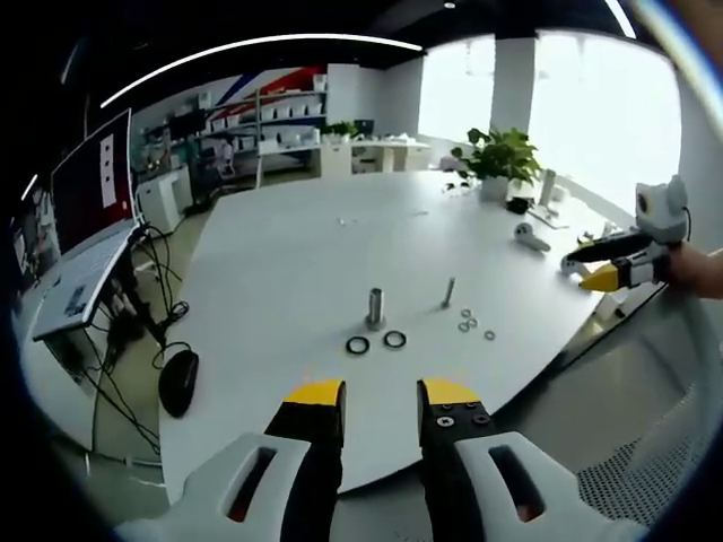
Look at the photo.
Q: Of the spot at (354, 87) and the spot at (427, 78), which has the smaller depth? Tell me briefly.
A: The nearer one is the spot at (427, 78).
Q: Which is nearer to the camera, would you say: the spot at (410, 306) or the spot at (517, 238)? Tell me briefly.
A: The spot at (410, 306) is in front.
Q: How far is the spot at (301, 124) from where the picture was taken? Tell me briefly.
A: It's 4.03 meters away.
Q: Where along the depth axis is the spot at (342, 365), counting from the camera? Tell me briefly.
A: It's roughly 0.30 meters from the lens.
